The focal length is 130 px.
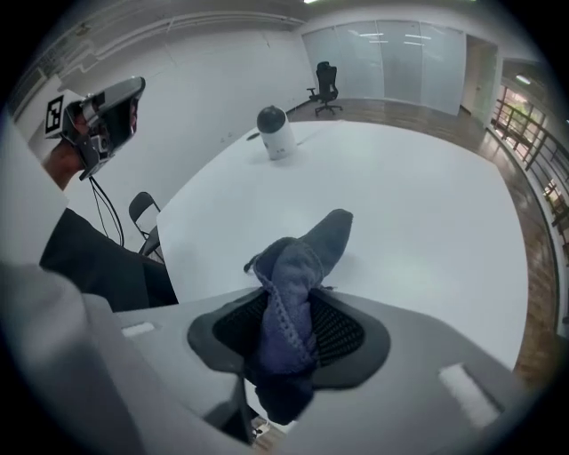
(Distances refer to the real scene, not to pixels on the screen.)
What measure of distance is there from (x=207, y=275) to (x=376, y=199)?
27.0 centimetres

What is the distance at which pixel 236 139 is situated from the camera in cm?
246.0

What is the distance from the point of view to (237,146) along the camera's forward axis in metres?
0.447

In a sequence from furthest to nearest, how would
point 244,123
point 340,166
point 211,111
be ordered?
point 244,123 > point 211,111 > point 340,166

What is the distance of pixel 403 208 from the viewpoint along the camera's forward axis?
147mm

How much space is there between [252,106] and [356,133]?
10.830 feet

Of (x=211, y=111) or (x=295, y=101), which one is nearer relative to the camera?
(x=211, y=111)

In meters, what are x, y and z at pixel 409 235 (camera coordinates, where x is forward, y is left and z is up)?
(0.130, -0.147, -0.013)

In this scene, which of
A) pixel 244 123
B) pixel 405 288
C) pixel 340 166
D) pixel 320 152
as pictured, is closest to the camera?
pixel 405 288

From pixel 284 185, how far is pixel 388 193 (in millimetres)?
167

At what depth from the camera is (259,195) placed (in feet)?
0.783

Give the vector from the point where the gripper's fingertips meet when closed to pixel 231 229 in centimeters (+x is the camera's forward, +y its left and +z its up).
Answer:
(10.8, 8.8, 4.4)

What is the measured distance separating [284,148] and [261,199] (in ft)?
0.449

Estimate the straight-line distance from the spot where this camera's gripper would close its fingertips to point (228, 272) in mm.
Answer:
103

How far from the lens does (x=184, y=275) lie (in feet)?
0.638

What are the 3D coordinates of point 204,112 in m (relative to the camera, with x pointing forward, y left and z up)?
(1.774, 1.506, 2.025)

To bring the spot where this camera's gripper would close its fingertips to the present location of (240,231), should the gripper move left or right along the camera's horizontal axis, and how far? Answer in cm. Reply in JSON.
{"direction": "left", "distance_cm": 6.9}

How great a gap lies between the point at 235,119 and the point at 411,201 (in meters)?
3.230

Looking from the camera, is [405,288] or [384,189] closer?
[405,288]

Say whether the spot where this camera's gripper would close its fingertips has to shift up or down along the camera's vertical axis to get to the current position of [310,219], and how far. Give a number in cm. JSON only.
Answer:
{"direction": "up", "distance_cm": 6.0}

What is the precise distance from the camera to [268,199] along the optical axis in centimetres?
22.6

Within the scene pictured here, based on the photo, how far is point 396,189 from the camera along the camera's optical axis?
0.161 metres

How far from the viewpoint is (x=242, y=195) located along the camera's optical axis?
25.6 cm

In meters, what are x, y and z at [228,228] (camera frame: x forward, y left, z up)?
(0.217, 0.101, -0.008)

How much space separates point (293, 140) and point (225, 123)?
2.885 meters

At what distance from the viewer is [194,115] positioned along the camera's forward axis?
166.9cm

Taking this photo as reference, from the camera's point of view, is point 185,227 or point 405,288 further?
point 185,227
